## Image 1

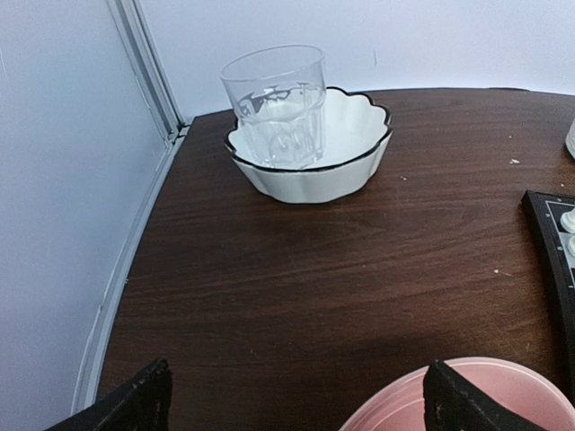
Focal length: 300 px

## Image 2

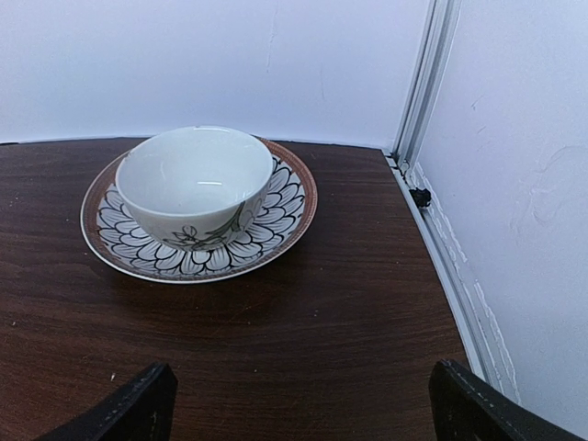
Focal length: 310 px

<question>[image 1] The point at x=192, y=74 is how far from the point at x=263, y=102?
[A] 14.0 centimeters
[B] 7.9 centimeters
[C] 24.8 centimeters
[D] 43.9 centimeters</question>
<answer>[C]</answer>
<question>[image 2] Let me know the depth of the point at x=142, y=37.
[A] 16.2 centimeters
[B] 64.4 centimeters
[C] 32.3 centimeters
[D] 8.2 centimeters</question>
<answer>[C]</answer>
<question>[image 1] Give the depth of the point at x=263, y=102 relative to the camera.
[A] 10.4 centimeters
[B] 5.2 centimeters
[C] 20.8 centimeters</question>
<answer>[C]</answer>
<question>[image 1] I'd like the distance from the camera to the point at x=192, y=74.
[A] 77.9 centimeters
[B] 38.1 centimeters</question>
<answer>[B]</answer>
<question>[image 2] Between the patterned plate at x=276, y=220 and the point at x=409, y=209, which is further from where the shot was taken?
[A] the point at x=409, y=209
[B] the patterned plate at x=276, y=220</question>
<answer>[A]</answer>
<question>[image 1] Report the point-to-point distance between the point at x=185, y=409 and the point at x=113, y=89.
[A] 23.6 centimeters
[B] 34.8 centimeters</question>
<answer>[B]</answer>
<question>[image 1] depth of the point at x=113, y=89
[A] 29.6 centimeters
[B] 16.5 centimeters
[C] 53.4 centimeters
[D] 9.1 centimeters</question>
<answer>[A]</answer>
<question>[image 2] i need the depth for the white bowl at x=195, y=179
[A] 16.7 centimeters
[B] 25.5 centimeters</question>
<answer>[B]</answer>
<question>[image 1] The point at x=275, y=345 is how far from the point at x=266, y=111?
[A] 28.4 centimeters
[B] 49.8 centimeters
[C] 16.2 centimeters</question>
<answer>[C]</answer>
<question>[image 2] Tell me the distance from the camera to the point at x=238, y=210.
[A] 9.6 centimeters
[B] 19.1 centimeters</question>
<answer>[B]</answer>
